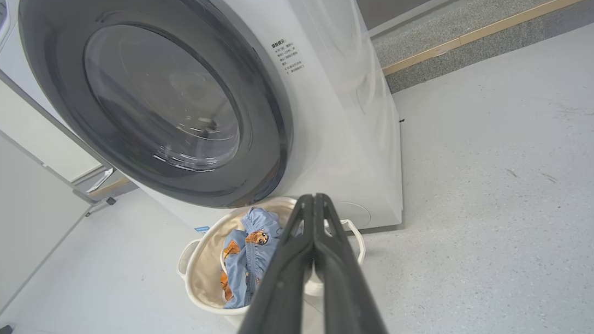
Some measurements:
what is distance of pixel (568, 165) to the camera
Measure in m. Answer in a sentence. Pixel (568, 165) appears at a camera distance of 0.496 m.
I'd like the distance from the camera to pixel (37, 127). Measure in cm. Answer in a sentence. Pixel (37, 127) is at a depth of 202.1 cm.
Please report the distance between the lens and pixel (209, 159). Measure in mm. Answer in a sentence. The depth of pixel (209, 159) is 590 mm.
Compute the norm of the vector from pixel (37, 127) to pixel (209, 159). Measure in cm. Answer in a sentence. The distance from pixel (37, 127) to pixel (209, 159) is 226.5 cm.
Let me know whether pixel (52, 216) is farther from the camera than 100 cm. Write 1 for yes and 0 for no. 1
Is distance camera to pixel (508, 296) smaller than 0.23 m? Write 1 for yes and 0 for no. 0
